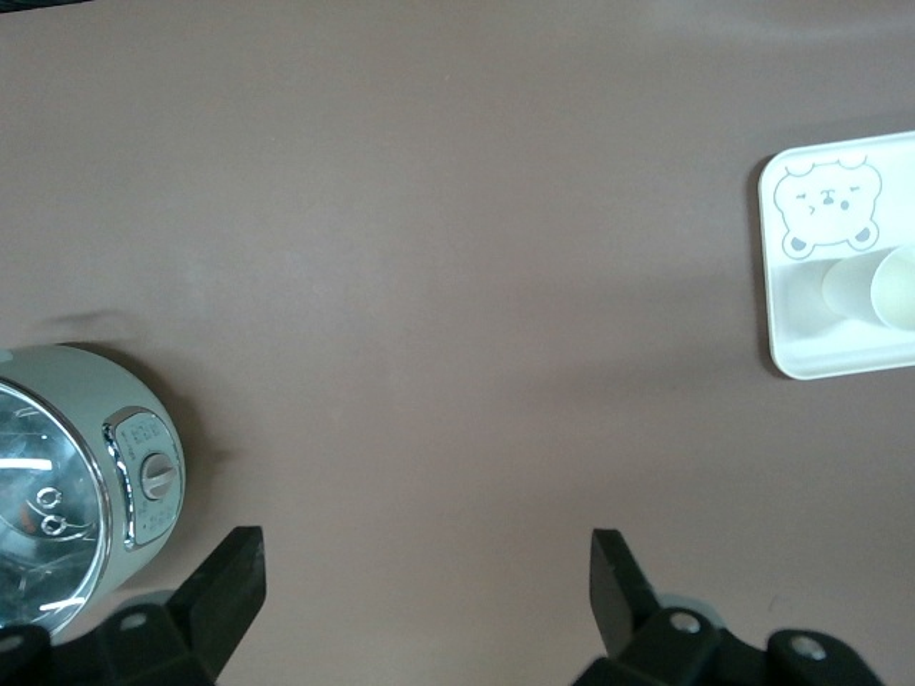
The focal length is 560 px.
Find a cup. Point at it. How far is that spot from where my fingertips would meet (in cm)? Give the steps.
Where the fingertips would meet: pixel (427, 558), depth ≈ 16.4 cm
Cup: pixel (868, 286), depth ≈ 48.4 cm
Ahead = object depth − fingertip depth = 48.4 − 16.4 = 32.0 cm
Right of the fingertips ≈ 36.9 cm
Down from the fingertips ≈ -11.8 cm
Distance = √(ahead² + right² + down²) = √(32.0² + 36.9² + (-11.8)²) = 50.2 cm
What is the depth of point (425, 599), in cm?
58.1
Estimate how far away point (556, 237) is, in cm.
53.8
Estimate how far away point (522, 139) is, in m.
0.528
